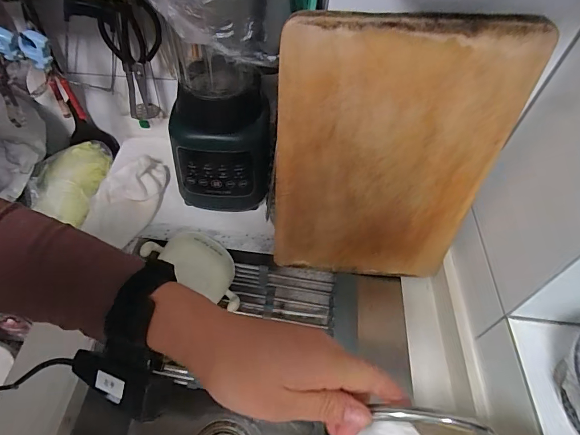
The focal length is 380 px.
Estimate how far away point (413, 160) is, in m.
0.471
